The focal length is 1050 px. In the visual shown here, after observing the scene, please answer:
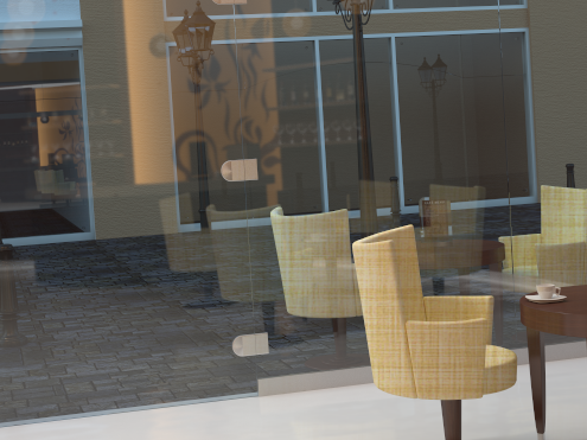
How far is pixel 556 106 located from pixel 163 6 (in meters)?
2.49

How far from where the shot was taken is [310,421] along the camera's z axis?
5480mm

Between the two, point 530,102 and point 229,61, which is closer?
point 229,61

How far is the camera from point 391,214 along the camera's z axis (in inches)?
246

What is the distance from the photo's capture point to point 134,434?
5395 millimetres

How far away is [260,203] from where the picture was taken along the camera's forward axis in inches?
236

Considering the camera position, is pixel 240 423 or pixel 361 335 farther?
pixel 361 335

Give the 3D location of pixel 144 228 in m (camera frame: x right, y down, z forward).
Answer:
(-0.83, 0.05, 5.82)

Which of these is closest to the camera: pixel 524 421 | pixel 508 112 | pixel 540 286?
pixel 540 286

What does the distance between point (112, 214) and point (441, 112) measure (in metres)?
2.05

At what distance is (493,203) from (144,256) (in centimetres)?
215

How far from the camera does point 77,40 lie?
5.66 meters

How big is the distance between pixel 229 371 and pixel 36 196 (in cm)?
148

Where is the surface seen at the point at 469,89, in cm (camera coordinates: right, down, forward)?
(105, -78, 634)

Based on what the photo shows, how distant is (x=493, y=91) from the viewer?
6385mm

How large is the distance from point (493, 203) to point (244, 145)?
1.59m

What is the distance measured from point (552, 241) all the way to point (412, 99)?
4.13 feet

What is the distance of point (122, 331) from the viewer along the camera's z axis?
5821 millimetres

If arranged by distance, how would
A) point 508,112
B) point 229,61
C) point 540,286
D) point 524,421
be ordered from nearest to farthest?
point 540,286 → point 524,421 → point 229,61 → point 508,112

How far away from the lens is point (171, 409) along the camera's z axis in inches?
231

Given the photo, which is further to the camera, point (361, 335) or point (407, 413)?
point (361, 335)

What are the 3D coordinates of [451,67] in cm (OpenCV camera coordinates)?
(94, -91, 630)

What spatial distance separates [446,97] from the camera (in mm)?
6299
